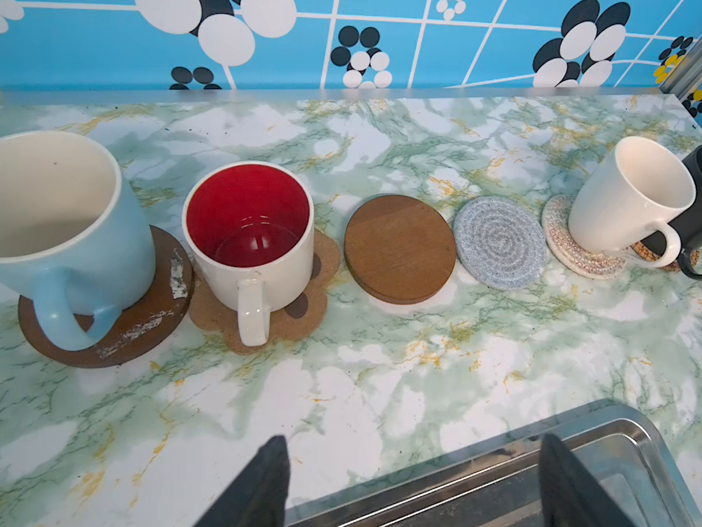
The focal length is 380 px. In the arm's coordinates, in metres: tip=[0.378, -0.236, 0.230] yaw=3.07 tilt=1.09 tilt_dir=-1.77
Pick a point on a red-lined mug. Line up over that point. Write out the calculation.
Red-lined mug: pixel (249, 213)
Going straight down, the gripper lands at: (331, 497)
Offset right in the image ≈ -0.093 m
Offset up in the image ≈ 0.188 m
Image right, in the arm's axes = (cos(yaw), sin(yaw)) = (cos(3.07), sin(3.07)) = (-0.997, 0.072)
Image up, in the arm's axes = (-sin(yaw), cos(yaw)) = (-0.072, -0.997)
Move = offset right × image right + offset up × image up = -0.093 × (-0.997, 0.072) + 0.188 × (-0.072, -0.997) = (0.079, -0.194) m
Goal = tip + move = (0.378, -0.236) + (0.079, -0.194) = (0.457, -0.430) m
Distance to move = √(0.079² + (-0.194)²) = 0.209 m
Lined up before the move (within 0.02 m)? 0.209 ≥ 0.02, so no
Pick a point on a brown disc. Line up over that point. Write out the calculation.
Brown disc: pixel (397, 243)
Going straight down, the gripper lands at: (331, 497)
Offset right in the image ≈ 0.041 m
Offset up in the image ≈ 0.196 m
Image right, in the arm's axes = (cos(yaw), sin(yaw)) = (cos(3.07), sin(3.07)) = (-0.997, 0.072)
Image up, in the arm's axes = (-sin(yaw), cos(yaw)) = (-0.072, -0.997)
Move = offset right × image right + offset up × image up = 0.041 × (-0.997, 0.072) + 0.196 × (-0.072, -0.997) = (-0.055, -0.192) m
Goal = tip + move = (0.378, -0.236) + (-0.055, -0.192) = (0.323, -0.428) m
Distance to move = √((-0.055)² + (-0.192)²) = 0.200 m
Lined up before the move (within 0.02 m)? 0.200 ≥ 0.02, so no
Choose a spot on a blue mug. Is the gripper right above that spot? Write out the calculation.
Blue mug: pixel (33, 208)
Going straight down, the gripper lands at: (331, 497)
Offset right in the image ≈ -0.215 m
Offset up in the image ≈ 0.143 m
Image right, in the arm's axes = (cos(yaw), sin(yaw)) = (cos(3.07), sin(3.07)) = (-0.997, 0.072)
Image up, in the arm's axes = (-sin(yaw), cos(yaw)) = (-0.072, -0.997)
Move = offset right × image right + offset up × image up = -0.215 × (-0.997, 0.072) + 0.143 × (-0.072, -0.997) = (0.204, -0.158) m
Goal = tip + move = (0.378, -0.236) + (0.204, -0.158) = (0.582, -0.394) m
Distance to move = √(0.204² + (-0.158)²) = 0.258 m
Lined up (within 0.02 m)? 0.258 ≥ 0.02, so no
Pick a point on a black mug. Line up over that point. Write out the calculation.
Black mug: pixel (701, 222)
Going straight down, the gripper lands at: (331, 497)
Offset right in the image ≈ 0.346 m
Offset up in the image ≈ 0.224 m
Image right, in the arm's axes = (cos(yaw), sin(yaw)) = (cos(3.07), sin(3.07)) = (-0.997, 0.072)
Image up, in the arm's axes = (-sin(yaw), cos(yaw)) = (-0.072, -0.997)
Move = offset right × image right + offset up × image up = 0.346 × (-0.997, 0.072) + 0.224 × (-0.072, -0.997) = (-0.361, -0.198) m
Goal = tip + move = (0.378, -0.236) + (-0.361, -0.198) = (0.017, -0.434) m
Distance to move = √((-0.361)² + (-0.198)²) = 0.412 m
Lined up before the move (within 0.02 m)? 0.412 ≥ 0.02, so no
